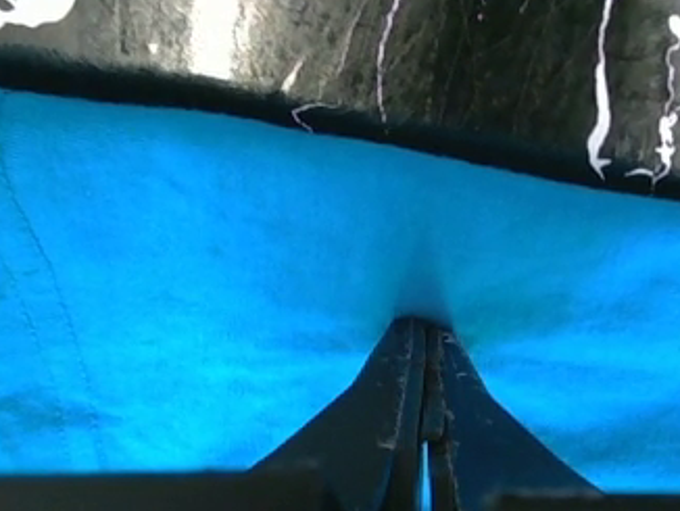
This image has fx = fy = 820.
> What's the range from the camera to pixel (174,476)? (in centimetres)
3.5 cm
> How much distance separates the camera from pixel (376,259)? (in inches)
5.2 in
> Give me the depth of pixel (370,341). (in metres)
0.144 m
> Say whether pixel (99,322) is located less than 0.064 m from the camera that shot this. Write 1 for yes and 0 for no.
0
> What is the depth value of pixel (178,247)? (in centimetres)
13.6 cm
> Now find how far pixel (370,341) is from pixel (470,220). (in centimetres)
3.1 cm
